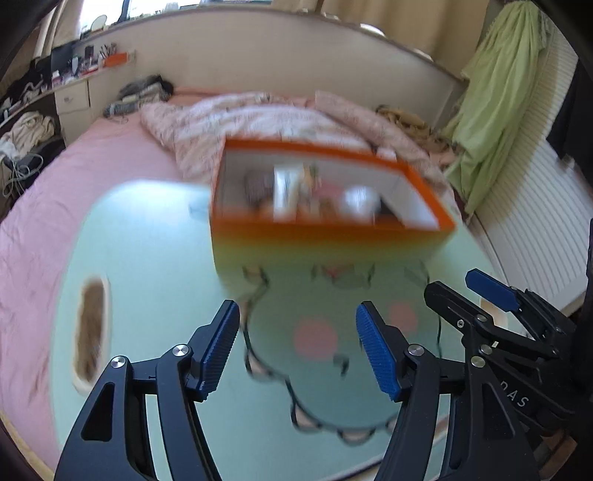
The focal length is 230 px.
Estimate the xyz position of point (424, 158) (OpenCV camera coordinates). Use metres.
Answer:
(0.290, -0.201, 0.430)

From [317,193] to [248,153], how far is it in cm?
9.0

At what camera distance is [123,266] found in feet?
0.542

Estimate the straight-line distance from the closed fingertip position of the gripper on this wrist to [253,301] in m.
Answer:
0.061

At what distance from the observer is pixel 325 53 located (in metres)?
0.831

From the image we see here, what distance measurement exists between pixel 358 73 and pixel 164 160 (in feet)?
3.335

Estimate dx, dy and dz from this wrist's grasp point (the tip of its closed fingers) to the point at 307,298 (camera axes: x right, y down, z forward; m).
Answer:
(0.010, 0.009, 0.062)

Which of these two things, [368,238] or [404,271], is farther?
[404,271]

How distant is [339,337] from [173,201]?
222 mm

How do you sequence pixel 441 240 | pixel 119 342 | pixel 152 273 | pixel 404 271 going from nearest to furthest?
pixel 119 342 → pixel 152 273 → pixel 441 240 → pixel 404 271

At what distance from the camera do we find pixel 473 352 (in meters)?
0.073

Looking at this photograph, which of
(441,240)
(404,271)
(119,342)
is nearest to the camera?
(119,342)

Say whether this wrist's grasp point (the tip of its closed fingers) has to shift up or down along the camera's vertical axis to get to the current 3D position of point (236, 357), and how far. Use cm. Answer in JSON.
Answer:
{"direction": "down", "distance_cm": 4.5}

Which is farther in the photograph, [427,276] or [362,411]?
[427,276]

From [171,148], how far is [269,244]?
0.704m

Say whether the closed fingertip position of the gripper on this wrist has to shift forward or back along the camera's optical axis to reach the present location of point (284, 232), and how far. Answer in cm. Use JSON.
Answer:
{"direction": "forward", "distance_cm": 2.8}

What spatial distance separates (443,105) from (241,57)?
3.785 feet

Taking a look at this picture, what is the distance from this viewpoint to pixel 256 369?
5.69 inches

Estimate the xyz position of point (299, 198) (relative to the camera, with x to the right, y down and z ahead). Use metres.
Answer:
(0.003, -0.048, 0.222)

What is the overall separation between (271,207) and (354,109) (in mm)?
399

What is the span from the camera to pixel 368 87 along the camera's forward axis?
950 millimetres

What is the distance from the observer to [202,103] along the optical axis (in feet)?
1.740

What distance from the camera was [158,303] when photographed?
0.156 metres

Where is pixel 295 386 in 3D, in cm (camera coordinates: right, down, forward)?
(0.0, 10.1, 14.2)

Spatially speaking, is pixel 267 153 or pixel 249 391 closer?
pixel 249 391

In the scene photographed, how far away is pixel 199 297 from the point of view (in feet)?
0.557

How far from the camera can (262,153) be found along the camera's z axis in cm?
23.7
